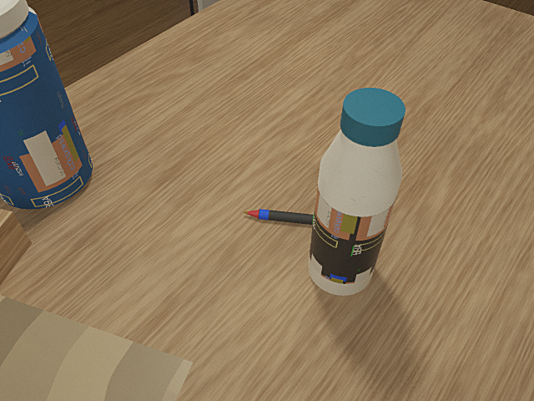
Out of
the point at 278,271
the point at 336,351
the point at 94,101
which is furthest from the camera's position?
the point at 94,101

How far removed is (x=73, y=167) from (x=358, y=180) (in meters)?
0.226

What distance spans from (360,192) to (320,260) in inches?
2.88

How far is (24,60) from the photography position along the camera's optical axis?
29.2cm

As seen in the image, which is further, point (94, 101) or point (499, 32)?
point (499, 32)

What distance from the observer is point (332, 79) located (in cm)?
48.8

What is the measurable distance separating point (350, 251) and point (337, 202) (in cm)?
4.1

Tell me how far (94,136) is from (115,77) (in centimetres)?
9.1

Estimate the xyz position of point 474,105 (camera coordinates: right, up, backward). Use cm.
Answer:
(19.9, 9.1, -46.1)

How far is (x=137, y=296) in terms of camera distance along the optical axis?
1.064ft

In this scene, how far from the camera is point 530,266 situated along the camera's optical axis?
341mm

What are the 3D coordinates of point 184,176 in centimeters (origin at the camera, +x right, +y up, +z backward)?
(-6.8, 2.0, -39.8)

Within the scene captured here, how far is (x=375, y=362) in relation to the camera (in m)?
0.295

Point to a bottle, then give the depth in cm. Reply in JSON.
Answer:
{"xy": [356, 191], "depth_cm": 25.0}

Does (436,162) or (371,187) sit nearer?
(371,187)

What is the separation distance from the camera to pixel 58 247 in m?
0.351

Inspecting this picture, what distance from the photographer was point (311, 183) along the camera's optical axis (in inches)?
15.50

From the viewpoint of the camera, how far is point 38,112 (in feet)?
1.038
